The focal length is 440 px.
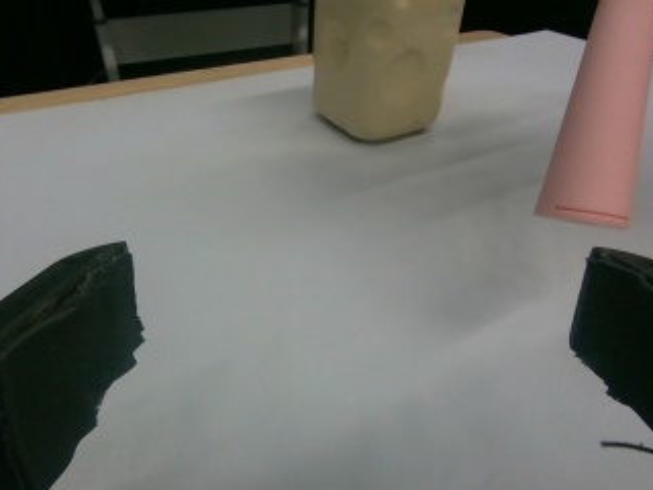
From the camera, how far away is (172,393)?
165 millimetres

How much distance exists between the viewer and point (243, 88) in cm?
40.4

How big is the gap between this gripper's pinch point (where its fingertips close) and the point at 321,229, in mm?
137

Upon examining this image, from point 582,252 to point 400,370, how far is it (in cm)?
13.8

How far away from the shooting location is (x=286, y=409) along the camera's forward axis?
0.536 feet

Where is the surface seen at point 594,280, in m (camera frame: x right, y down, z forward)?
(0.051, 0.007, 0.085)

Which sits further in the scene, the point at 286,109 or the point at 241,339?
the point at 286,109

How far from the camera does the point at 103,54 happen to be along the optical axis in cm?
146.8

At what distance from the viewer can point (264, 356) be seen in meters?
0.18

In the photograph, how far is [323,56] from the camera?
320mm

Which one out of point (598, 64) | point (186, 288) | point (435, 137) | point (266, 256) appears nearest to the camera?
point (598, 64)

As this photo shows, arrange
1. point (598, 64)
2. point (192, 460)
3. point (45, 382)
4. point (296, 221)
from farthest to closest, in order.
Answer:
1. point (296, 221)
2. point (598, 64)
3. point (192, 460)
4. point (45, 382)

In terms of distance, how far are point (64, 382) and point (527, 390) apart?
0.17m

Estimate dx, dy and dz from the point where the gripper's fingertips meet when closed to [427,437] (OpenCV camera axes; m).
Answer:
(0.030, 0.063, 0.046)

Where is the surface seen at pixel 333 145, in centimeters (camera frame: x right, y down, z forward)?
(0.5, -7.3, 32.8)

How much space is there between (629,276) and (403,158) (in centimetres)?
25.0

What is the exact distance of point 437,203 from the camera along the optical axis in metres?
0.28

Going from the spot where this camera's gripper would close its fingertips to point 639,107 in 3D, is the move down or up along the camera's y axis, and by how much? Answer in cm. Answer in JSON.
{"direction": "up", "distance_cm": 5.8}

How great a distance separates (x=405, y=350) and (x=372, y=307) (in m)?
0.03

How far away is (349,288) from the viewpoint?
21.4 cm

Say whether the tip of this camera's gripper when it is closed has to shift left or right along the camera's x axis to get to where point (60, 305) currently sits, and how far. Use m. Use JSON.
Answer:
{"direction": "left", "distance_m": 0.048}

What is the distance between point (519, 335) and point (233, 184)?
0.18 m

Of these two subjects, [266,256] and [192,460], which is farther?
[266,256]

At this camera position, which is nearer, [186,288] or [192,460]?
[192,460]

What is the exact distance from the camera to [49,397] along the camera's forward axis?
0.06 m

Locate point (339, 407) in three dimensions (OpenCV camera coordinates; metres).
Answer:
(0.005, 0.061, 0.166)

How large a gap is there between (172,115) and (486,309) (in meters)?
0.28
